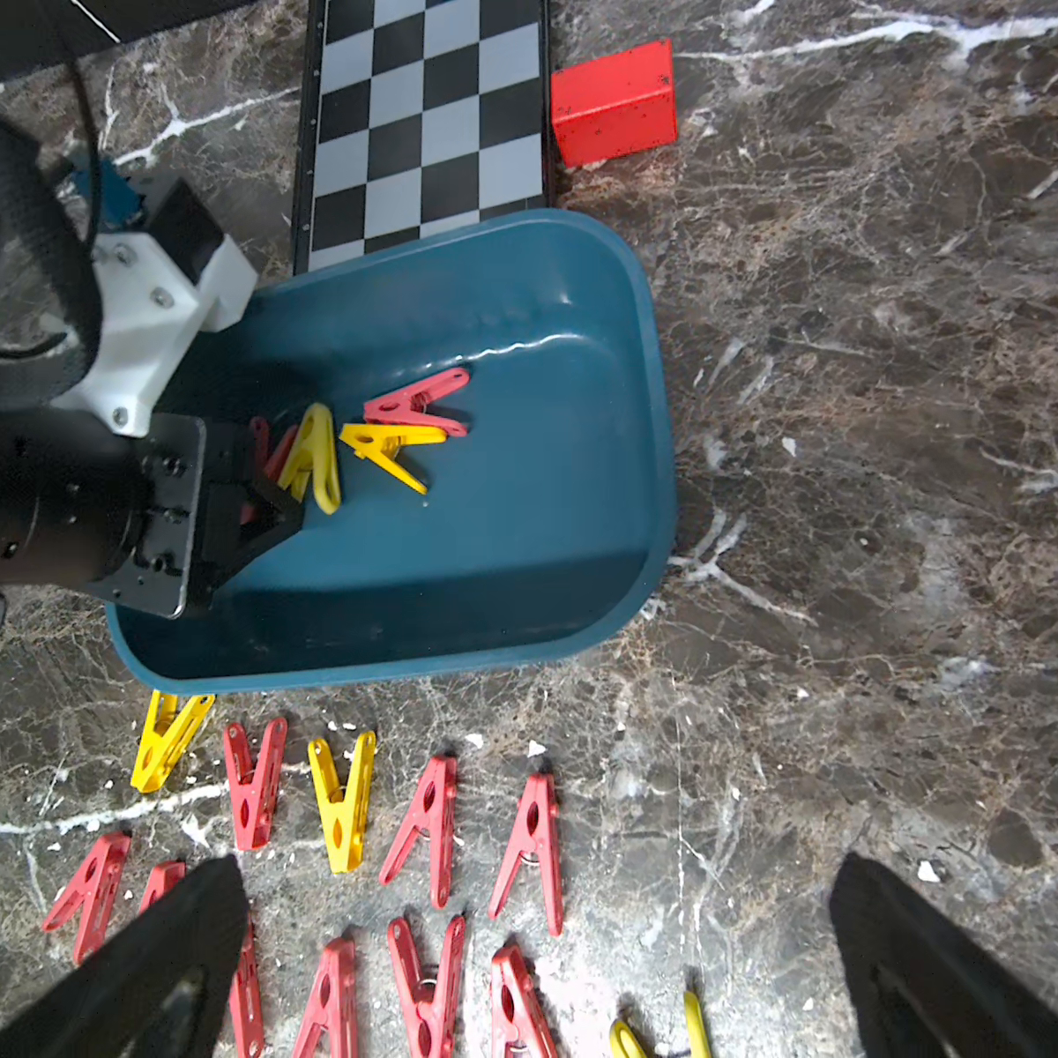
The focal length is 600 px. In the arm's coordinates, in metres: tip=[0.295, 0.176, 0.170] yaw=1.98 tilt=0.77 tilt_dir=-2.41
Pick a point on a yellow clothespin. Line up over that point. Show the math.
Yellow clothespin: at (340, 802)
Spot straight below the gripper: (652, 779)
Error right in the picture: about -0.139 m
Error up in the picture: about -0.013 m
Picture right, in the arm's axes = (cos(yaw), sin(yaw)) = (cos(1.98), sin(1.98)) = (-0.398, 0.917)
Picture up, in the arm's axes = (-sin(yaw), cos(yaw)) = (-0.917, -0.398)
Move = error right * picture right + error up * picture up = -0.139 * (-0.398, 0.917) + (-0.013) * (-0.917, -0.398) = (0.067, -0.122) m
Target = tip + move = (0.295, 0.176) + (0.067, -0.122) = (0.362, 0.054) m
Length of the move = sqrt(0.067^2 + (-0.122)^2) = 0.139 m
Lined up to begin with (within 0.02 m)? 0.139 >= 0.02, so no
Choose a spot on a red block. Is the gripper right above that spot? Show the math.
Red block: at (610, 97)
Spot straight below the gripper: (652, 779)
Error right in the picture: about -0.004 m
Error up in the picture: about 0.288 m
Picture right, in the arm's axes = (cos(yaw), sin(yaw)) = (cos(1.98), sin(1.98)) = (-0.398, 0.917)
Picture up, in the arm's axes = (-sin(yaw), cos(yaw)) = (-0.917, -0.398)
Move = error right * picture right + error up * picture up = -0.004 * (-0.398, 0.917) + 0.288 * (-0.917, -0.398) = (-0.263, -0.118) m
Target = tip + move = (0.295, 0.176) + (-0.263, -0.118) = (0.032, 0.058) m
Length of the move = sqrt((-0.263)^2 + (-0.118)^2) = 0.288 m
Lined up (within 0.02 m)? 0.288 >= 0.02, so no
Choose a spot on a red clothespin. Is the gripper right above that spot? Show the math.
Red clothespin: at (428, 817)
Spot straight below the gripper: (652, 779)
Error right in the picture: about -0.094 m
Error up in the picture: about -0.017 m
Picture right, in the arm's axes = (cos(yaw), sin(yaw)) = (cos(1.98), sin(1.98)) = (-0.398, 0.917)
Picture up, in the arm's axes = (-sin(yaw), cos(yaw)) = (-0.917, -0.398)
Move = error right * picture right + error up * picture up = -0.094 * (-0.398, 0.917) + (-0.017) * (-0.917, -0.398) = (0.053, -0.079) m
Target = tip + move = (0.295, 0.176) + (0.053, -0.079) = (0.348, 0.097) m
Length of the move = sqrt(0.053^2 + (-0.079)^2) = 0.095 m
Lined up (within 0.02 m)? 0.095 >= 0.02, so no
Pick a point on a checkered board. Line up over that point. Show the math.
Checkered board: at (422, 156)
Spot straight below the gripper: (652, 779)
Error right in the picture: about -0.101 m
Error up in the picture: about 0.282 m
Picture right, in the arm's axes = (cos(yaw), sin(yaw)) = (cos(1.98), sin(1.98)) = (-0.398, 0.917)
Picture up, in the arm's axes = (-sin(yaw), cos(yaw)) = (-0.917, -0.398)
Move = error right * picture right + error up * picture up = -0.101 * (-0.398, 0.917) + 0.282 * (-0.917, -0.398) = (-0.218, -0.205) m
Target = tip + move = (0.295, 0.176) + (-0.218, -0.205) = (0.077, -0.029) m
Length of the move = sqrt((-0.218)^2 + (-0.205)^2) = 0.299 m
Lined up to begin with (within 0.02 m)? 0.299 >= 0.02, so no
